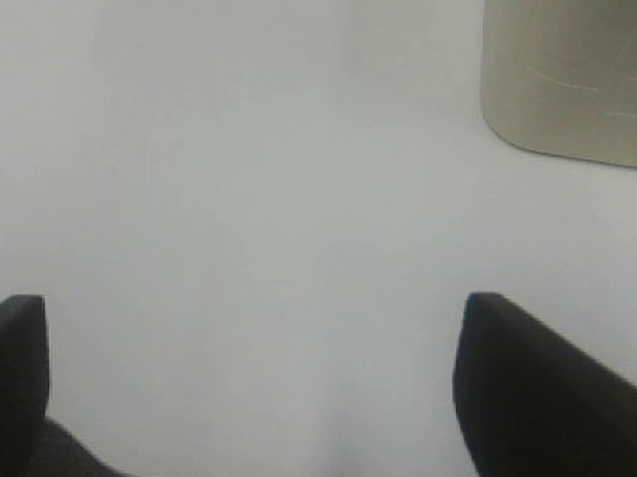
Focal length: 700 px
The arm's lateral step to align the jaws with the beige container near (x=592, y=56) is 16 centimetres right.
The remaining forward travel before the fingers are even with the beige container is 21 centimetres.
